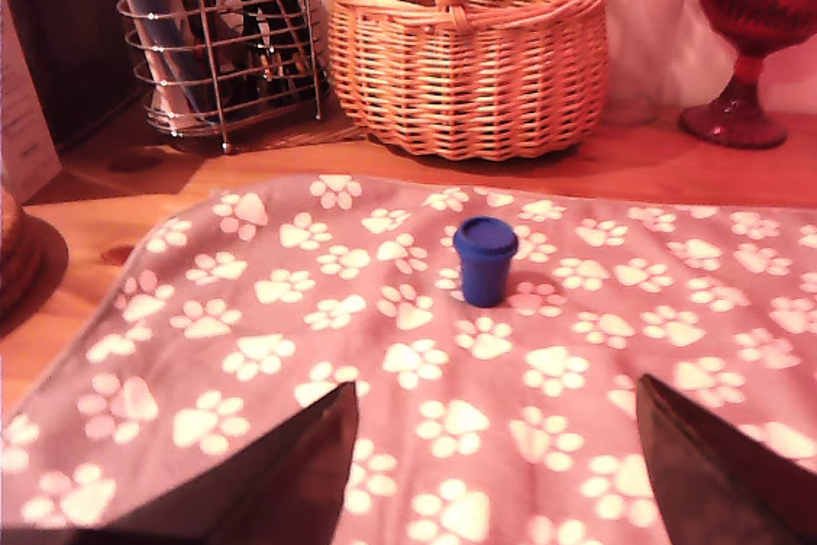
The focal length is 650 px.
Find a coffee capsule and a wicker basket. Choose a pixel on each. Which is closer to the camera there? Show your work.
Coffee capsule: pixel (484, 258), depth ≈ 34.0 cm
Wicker basket: pixel (467, 54), depth ≈ 44.6 cm
Comparison: 34.0 < 44.6
Answer: coffee capsule
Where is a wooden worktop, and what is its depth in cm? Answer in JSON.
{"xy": [810, 163], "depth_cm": 54.2}
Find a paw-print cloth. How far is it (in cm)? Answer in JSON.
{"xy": [581, 337], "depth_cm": 34.4}
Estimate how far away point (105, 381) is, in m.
0.304
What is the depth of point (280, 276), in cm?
38.1
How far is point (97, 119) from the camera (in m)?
0.555
